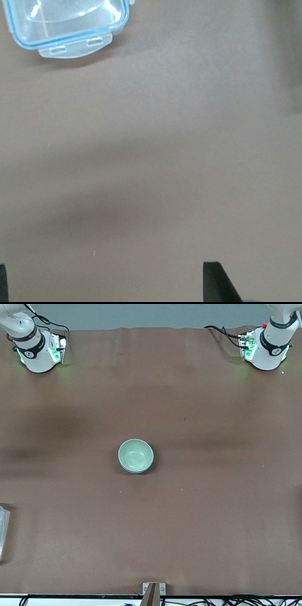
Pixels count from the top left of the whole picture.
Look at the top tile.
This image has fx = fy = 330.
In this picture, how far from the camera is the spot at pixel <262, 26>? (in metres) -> 0.433
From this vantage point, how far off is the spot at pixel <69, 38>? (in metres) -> 0.366
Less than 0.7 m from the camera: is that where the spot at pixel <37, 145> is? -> yes
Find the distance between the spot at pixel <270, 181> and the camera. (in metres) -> 0.469
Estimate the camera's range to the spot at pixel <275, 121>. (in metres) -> 0.454
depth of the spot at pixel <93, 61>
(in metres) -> 0.432
